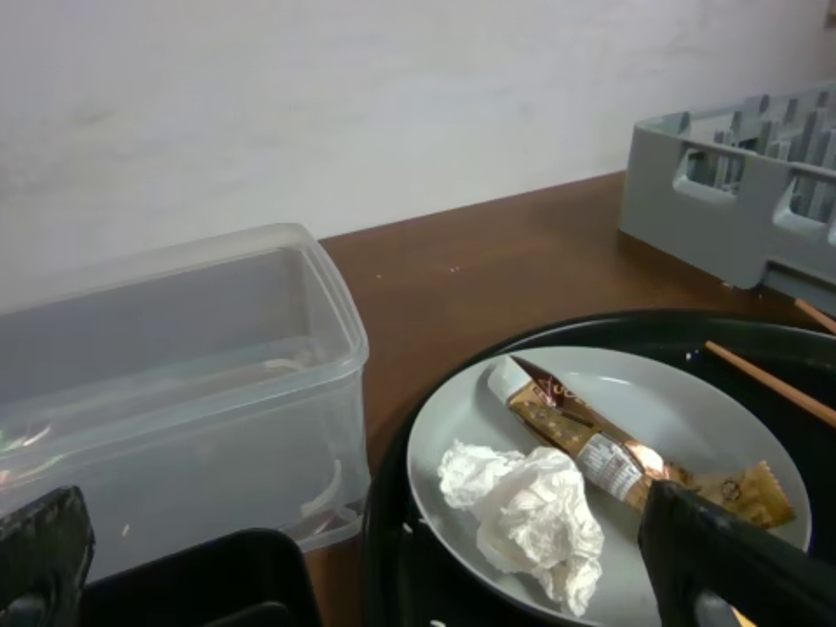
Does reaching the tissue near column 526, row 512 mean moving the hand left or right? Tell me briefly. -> Going by the photo, right.
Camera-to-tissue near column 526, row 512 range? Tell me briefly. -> It's roughly 24.6 cm from the lens.
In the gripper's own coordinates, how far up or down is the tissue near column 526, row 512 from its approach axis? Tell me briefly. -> It's 11.4 cm down in the gripper's frame.
